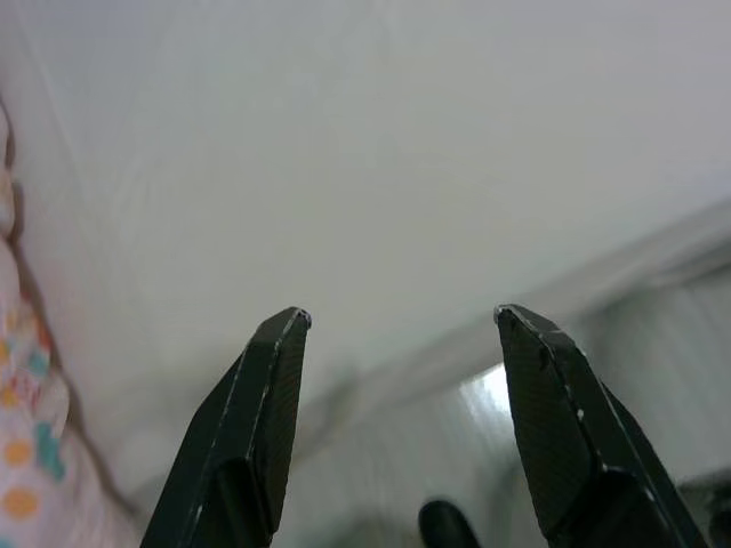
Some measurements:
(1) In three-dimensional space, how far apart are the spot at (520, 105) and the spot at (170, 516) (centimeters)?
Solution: 30.5 cm.
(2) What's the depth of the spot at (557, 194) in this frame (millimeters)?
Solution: 280 mm.
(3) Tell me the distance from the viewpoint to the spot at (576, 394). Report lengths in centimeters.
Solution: 7.6 cm.
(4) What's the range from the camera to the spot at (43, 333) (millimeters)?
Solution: 310 mm.
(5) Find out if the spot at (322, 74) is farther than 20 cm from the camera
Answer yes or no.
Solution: Yes.
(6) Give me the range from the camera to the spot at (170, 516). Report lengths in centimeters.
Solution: 6.1 cm.
